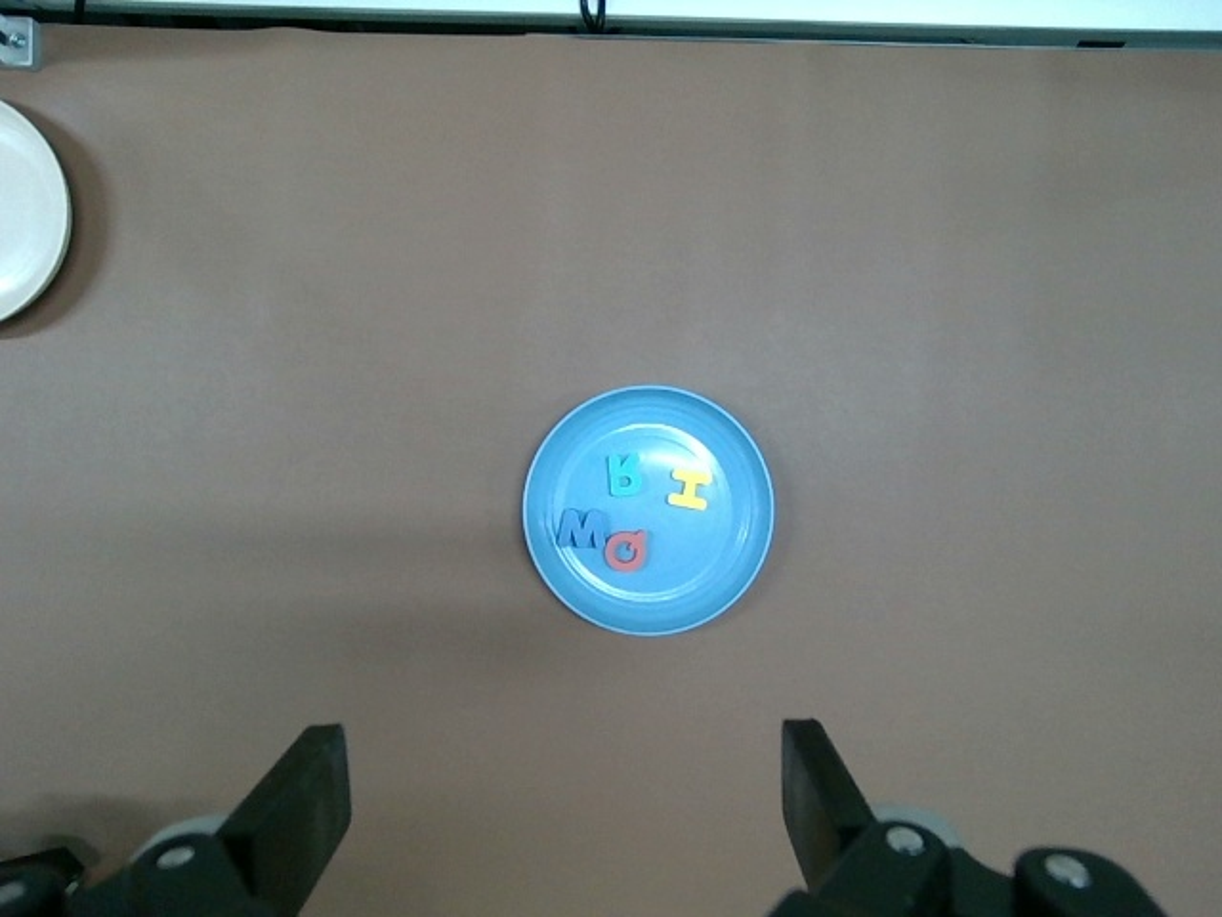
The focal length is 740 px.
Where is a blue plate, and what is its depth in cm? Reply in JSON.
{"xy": [646, 501], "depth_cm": 60.2}
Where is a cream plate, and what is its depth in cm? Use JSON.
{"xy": [35, 209], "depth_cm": 61.4}
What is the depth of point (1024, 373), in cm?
59.8
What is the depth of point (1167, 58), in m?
0.594
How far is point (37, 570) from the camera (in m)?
0.621
